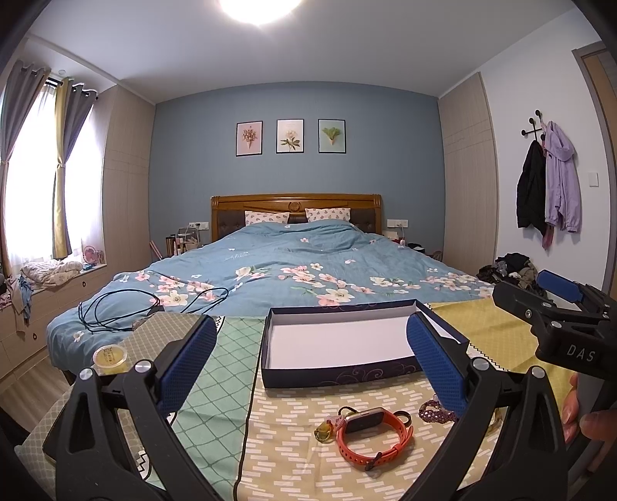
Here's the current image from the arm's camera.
farther target (the surface at [145, 93], the surface at [204, 262]): surface at [145, 93]
foreground pick, the surface at [407, 259] vs the surface at [453, 201]: surface at [407, 259]
d_depth(the surface at [289, 121], the surface at [460, 324]) (meters): 1.96
viewer distance to the surface at [237, 171] (meters): 2.42
